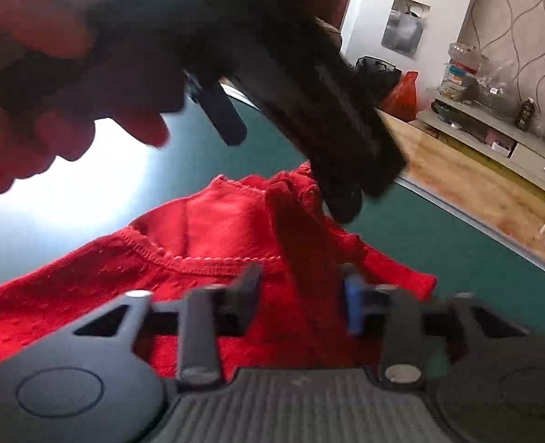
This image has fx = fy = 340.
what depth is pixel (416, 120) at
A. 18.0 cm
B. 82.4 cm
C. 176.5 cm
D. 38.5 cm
C
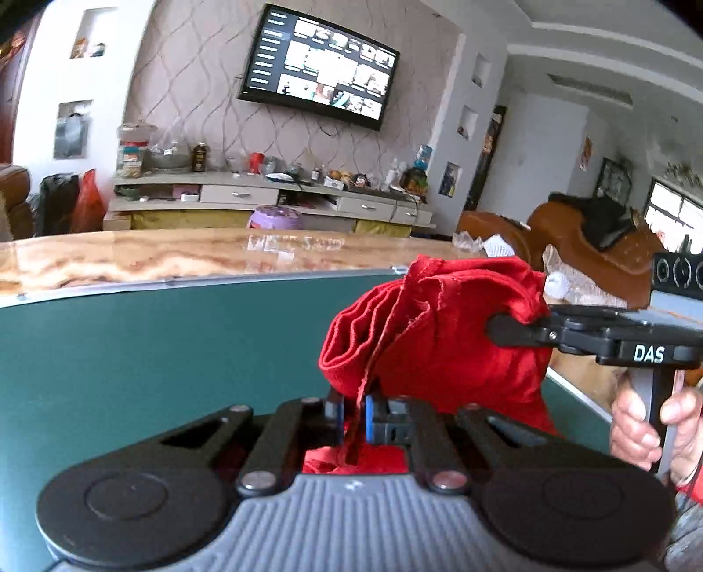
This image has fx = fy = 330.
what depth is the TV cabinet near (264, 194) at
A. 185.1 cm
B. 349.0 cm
A
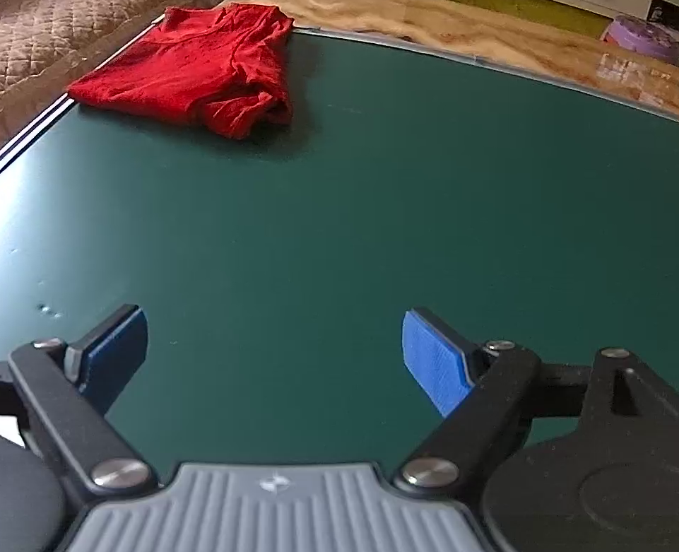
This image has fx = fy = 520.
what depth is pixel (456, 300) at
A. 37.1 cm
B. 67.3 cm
A
